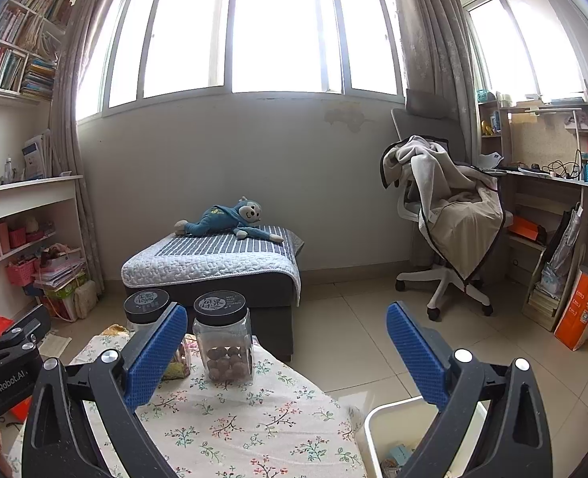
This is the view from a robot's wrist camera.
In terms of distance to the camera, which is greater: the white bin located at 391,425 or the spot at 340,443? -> The white bin located at 391,425, it's more distant.
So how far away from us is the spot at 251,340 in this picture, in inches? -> The camera is 16.7 inches from the spot at 251,340.
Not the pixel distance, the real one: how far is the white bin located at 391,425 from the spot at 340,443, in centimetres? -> ~12.1 centimetres
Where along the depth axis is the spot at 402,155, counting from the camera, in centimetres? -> I'd say 99.5 centimetres.
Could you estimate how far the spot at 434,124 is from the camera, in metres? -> Depth: 1.145 metres.
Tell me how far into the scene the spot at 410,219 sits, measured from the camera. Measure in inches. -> 44.1 inches from the camera.
